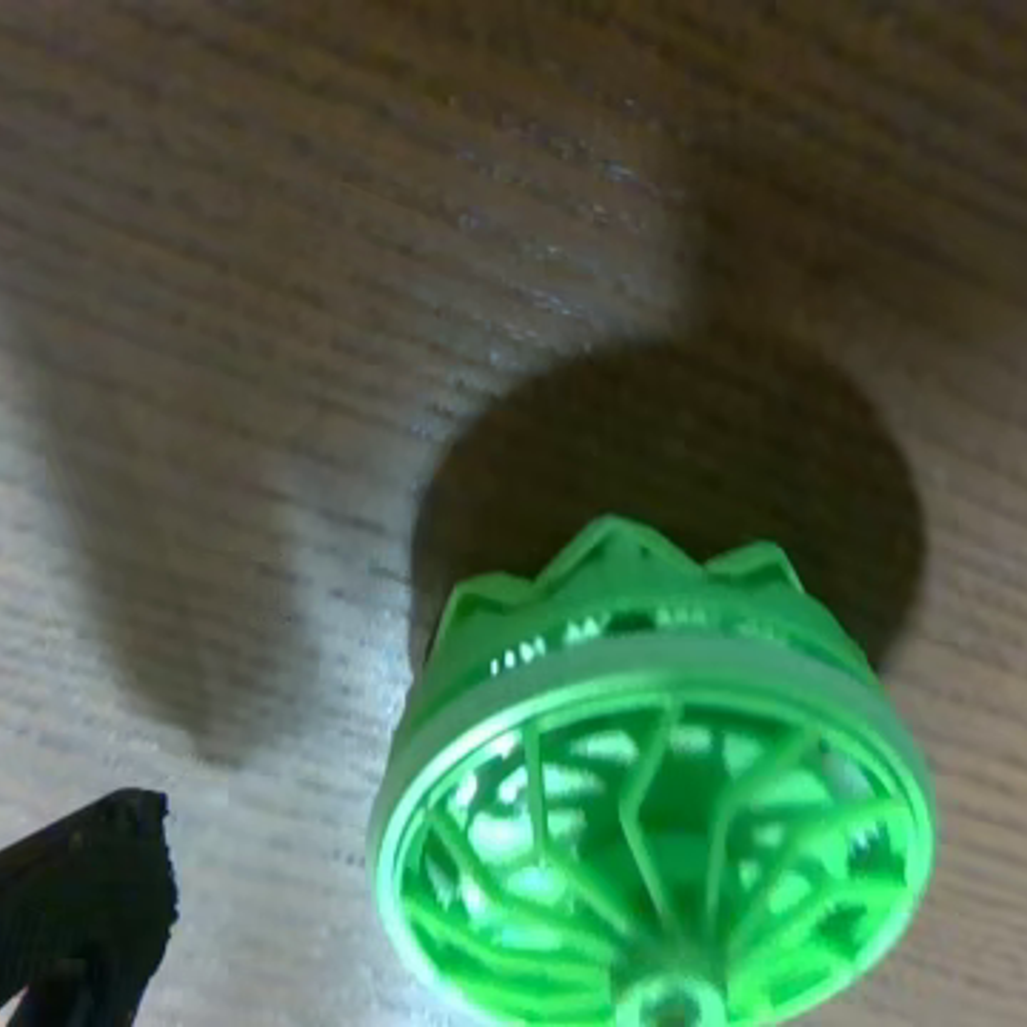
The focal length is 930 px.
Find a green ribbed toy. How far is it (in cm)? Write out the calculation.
Position in the image: (654, 817)
Edge pixels: (389, 773), (925, 773)
Span in the image = 925 - 389 = 536 px
Real span ≈ 4.5 cm
Depth = focal length · real span / span in the image = 930 · 4.5 / 536 = 7.8 cm
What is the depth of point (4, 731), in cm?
10.4
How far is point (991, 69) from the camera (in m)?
0.07
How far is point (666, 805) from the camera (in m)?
0.08
